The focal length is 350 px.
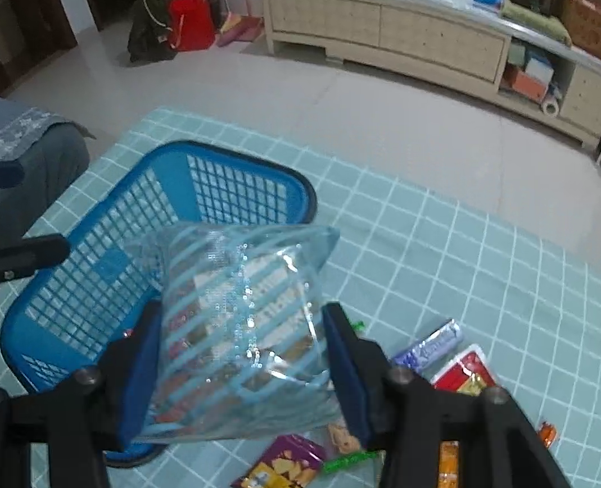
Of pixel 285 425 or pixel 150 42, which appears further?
pixel 150 42

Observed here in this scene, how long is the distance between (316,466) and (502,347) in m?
0.19

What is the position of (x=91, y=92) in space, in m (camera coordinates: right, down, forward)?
(-0.992, -0.736, 1.333)

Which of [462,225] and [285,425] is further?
[462,225]

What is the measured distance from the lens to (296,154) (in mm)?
399

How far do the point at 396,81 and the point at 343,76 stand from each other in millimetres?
230

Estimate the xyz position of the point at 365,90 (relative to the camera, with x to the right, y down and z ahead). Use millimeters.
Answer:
(275, -594, 1254)

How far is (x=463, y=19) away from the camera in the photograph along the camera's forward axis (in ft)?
3.35

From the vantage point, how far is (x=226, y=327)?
10.3cm

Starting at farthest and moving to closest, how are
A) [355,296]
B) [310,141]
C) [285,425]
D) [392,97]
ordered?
[392,97] > [310,141] > [355,296] > [285,425]

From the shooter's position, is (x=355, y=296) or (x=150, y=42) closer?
(x=355, y=296)

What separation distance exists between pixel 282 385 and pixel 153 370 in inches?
1.50

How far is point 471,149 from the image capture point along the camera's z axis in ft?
3.53

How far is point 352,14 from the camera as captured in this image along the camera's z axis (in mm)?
1225

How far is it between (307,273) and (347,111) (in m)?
1.18

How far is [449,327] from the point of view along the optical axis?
0.28 m

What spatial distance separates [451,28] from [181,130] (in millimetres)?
1225

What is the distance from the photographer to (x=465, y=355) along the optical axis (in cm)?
26.2

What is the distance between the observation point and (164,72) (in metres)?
1.38

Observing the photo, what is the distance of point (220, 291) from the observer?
0.11m

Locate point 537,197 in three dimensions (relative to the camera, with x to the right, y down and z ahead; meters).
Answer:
(0.818, -0.136, 0.965)

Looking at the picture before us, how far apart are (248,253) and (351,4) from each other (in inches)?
58.59

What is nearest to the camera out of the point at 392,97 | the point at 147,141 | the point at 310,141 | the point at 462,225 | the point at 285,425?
the point at 285,425
